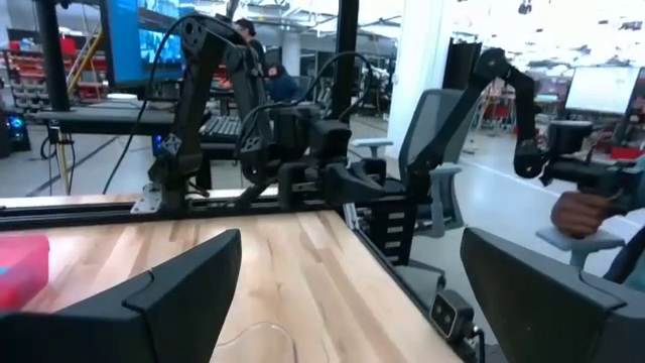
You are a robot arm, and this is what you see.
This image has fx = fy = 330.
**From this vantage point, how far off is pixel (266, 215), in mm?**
It's about 761 mm away.

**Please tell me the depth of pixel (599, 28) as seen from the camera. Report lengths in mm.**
Maybe 4131 mm.

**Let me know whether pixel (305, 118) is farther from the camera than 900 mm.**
nope

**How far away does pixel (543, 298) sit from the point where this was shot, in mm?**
72 mm or so.

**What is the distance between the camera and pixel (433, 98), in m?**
Close to 1.878 m.

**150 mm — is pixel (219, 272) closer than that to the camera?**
yep

